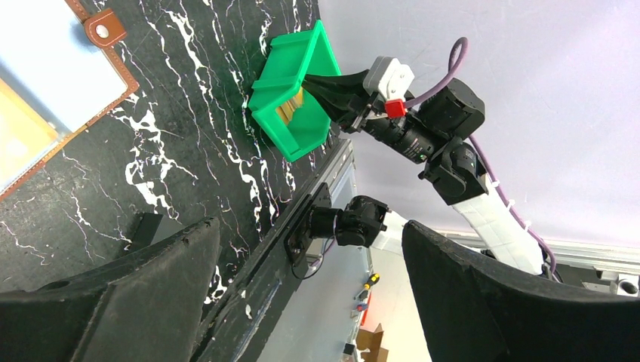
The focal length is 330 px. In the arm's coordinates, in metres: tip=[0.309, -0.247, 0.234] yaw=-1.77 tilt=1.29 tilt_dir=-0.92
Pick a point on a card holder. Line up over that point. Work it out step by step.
Card holder: at (41, 113)
Going straight down, the gripper lands at: (38, 199)
Offset right in the image ≈ 0.000 m
Offset up in the image ≈ 0.062 m
Image right, in the arm's axes = (cos(yaw), sin(yaw)) = (cos(-1.77), sin(-1.77)) = (-0.198, -0.980)
Image up, in the arm's axes = (-sin(yaw), cos(yaw)) = (0.980, -0.198)
Move = offset right * image right + offset up * image up = 0.000 * (-0.198, -0.980) + 0.062 * (0.980, -0.198) = (0.061, -0.012) m
Goal = tip + move = (0.309, -0.247) + (0.061, -0.012) = (0.370, -0.259) m
Distance to move = sqrt(0.061^2 + (-0.012)^2) = 0.062 m
Lined up to begin with (within 0.02 m)? 0.062 >= 0.02, so no
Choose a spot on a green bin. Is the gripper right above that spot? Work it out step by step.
Green bin: at (300, 56)
Going straight down, the gripper lands at: (38, 199)
Offset right in the image ≈ 0.297 m
Offset up in the image ≈ 0.179 m
Image right, in the arm's axes = (cos(yaw), sin(yaw)) = (cos(-1.77), sin(-1.77)) = (-0.198, -0.980)
Image up, in the arm's axes = (-sin(yaw), cos(yaw)) = (0.980, -0.198)
Move = offset right * image right + offset up * image up = 0.297 * (-0.198, -0.980) + 0.179 * (0.980, -0.198) = (0.117, -0.327) m
Goal = tip + move = (0.309, -0.247) + (0.117, -0.327) = (0.426, -0.574) m
Distance to move = sqrt(0.117^2 + (-0.327)^2) = 0.347 m
Lined up (within 0.02 m)? 0.347 >= 0.02, so no
